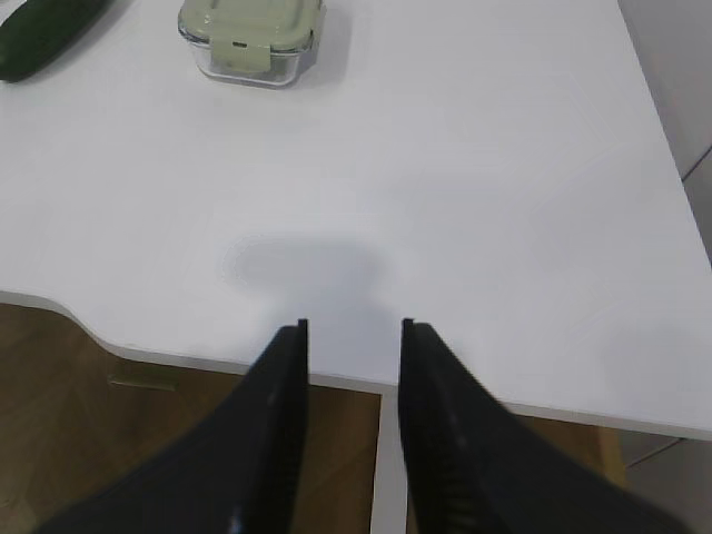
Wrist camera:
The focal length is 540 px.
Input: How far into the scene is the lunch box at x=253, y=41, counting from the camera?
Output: 40.3cm
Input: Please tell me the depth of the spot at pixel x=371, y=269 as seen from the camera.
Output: 36.1cm
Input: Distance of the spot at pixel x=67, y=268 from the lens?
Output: 33.3cm
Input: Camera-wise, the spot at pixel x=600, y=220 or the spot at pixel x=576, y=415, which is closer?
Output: the spot at pixel x=576, y=415
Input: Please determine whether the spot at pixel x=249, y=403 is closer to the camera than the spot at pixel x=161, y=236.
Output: yes
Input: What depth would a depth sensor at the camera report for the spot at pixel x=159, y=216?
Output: 36.3cm
